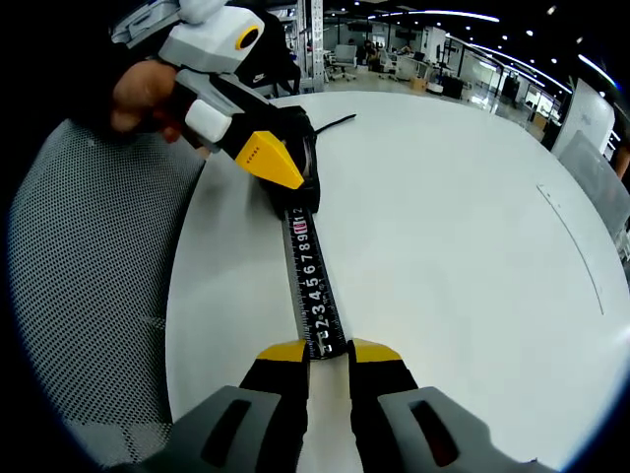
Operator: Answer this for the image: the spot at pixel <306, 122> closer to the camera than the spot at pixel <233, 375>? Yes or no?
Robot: no
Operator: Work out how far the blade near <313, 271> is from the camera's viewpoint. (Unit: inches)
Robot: about 5.5 inches
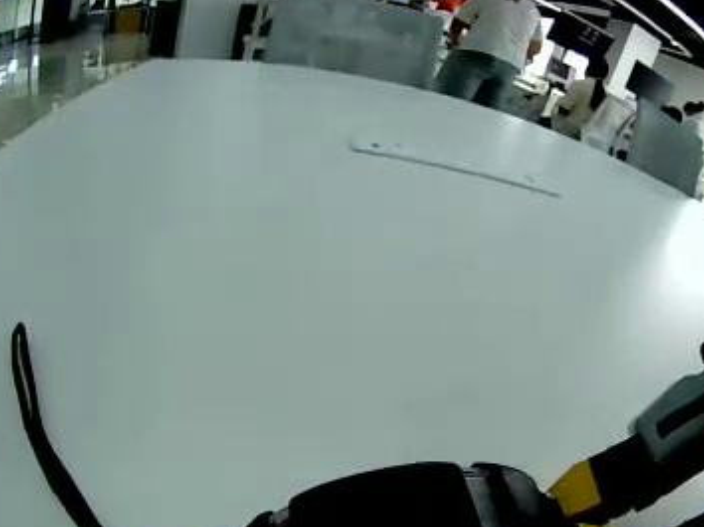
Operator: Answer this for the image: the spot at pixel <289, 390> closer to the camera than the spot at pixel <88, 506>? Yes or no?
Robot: no
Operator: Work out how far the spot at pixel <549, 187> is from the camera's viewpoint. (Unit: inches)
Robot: about 19.9 inches
